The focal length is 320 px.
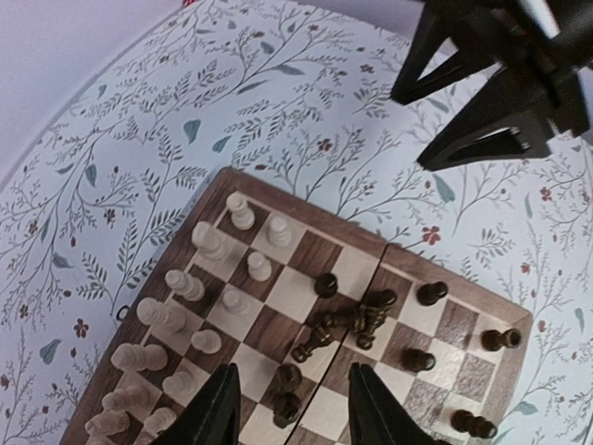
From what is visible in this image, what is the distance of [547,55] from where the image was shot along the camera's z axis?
0.092m

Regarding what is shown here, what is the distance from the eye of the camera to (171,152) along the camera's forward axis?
28.9 centimetres

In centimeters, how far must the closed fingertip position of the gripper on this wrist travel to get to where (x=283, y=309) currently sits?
11.2

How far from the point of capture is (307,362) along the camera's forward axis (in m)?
0.190

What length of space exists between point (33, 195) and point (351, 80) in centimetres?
38.5

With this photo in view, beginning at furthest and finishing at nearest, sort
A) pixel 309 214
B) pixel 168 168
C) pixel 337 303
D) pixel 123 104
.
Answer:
1. pixel 123 104
2. pixel 168 168
3. pixel 309 214
4. pixel 337 303

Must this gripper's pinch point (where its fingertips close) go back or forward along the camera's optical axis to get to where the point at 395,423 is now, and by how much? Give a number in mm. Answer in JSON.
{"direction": "back", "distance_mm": 34}

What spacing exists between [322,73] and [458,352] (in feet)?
0.999

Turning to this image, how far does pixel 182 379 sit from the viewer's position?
0.578ft

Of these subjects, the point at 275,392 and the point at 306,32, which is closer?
the point at 275,392

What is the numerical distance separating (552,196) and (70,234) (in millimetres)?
504

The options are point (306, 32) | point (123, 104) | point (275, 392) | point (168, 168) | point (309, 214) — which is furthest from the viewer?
point (306, 32)

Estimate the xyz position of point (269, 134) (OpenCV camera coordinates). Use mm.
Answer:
(-24, -79, 295)

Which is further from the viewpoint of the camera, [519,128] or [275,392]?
[275,392]

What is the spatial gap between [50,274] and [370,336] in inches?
11.31

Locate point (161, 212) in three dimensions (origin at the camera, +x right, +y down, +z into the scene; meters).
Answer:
(-0.117, -0.005, 0.263)

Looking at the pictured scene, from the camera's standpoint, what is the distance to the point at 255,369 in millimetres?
189

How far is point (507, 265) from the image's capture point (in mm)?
239

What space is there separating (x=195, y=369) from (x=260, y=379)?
0.146ft

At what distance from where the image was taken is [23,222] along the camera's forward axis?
0.261 m

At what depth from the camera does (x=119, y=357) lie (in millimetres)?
142

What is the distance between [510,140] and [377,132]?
15.8 cm

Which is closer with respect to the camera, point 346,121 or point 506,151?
point 506,151

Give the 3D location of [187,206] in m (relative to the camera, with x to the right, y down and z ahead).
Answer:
(-0.093, -0.010, 0.265)

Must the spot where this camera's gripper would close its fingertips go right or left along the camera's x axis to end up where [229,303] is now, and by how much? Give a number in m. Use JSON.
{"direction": "left", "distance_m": 0.039}

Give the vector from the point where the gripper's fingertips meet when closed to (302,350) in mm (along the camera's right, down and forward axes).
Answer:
(5, 30, 90)

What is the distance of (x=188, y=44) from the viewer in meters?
0.362
